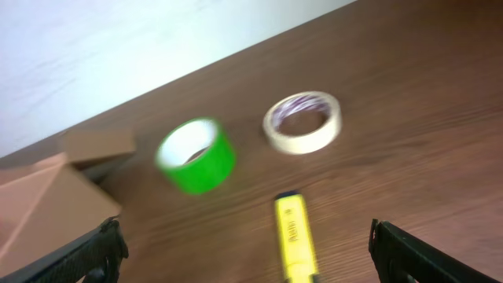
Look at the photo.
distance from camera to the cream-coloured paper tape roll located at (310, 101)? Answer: Around 34.9 cm.
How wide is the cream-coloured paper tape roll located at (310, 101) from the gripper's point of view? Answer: Close to 9.2 cm.
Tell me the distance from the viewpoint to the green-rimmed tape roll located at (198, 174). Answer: Close to 29.7 cm.
